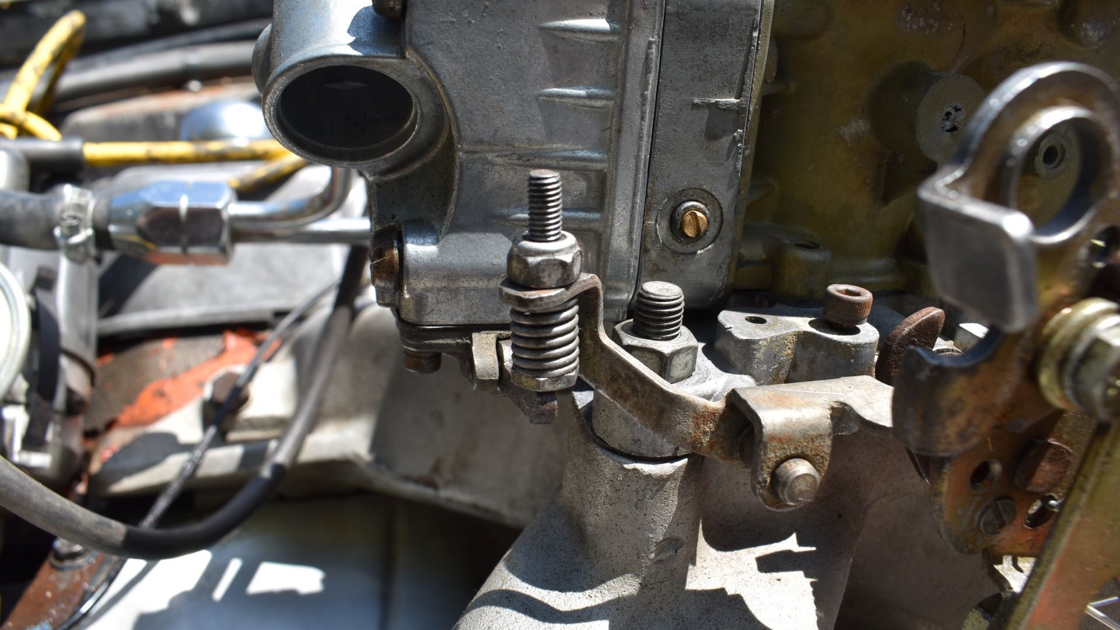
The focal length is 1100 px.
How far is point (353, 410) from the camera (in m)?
0.44
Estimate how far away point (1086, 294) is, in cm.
23.6
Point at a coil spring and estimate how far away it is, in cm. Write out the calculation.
Position in the image: (546, 341)
Edges: (522, 373), (574, 300)
Apparent size = √((574 − 522)² + (373 − 300)²) = 90 px
True size ≈ 2.2 cm
Depth = focal length × true size / apparent size = 1100 × 2.2 / 90 = 26.9 cm
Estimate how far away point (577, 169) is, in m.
0.30
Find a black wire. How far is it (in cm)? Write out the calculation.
Position in the image: (197, 452)
Edges: (70, 627), (335, 280)
Apparent size = √((335 − 70)² + (627 − 280)²) = 437 px
True size ≈ 16.3 cm
Depth = focal length × true size / apparent size = 1100 × 16.3 / 437 = 41.0 cm
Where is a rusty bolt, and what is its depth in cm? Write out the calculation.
Position in the image: (907, 338)
Edges: (875, 377), (940, 310)
Apparent size = √((940 − 875)² + (377 − 310)²) = 93 px
True size ≈ 2.5 cm
Depth = focal length × true size / apparent size = 1100 × 2.5 / 93 = 29.6 cm
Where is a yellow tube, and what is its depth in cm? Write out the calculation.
Position in the image: (178, 151)
Edges: (84, 154), (286, 149)
Apparent size = √((286 − 84)² + (154 − 149)²) = 202 px
True size ≈ 9.6 cm
Depth = focal length × true size / apparent size = 1100 × 9.6 / 202 = 52.3 cm
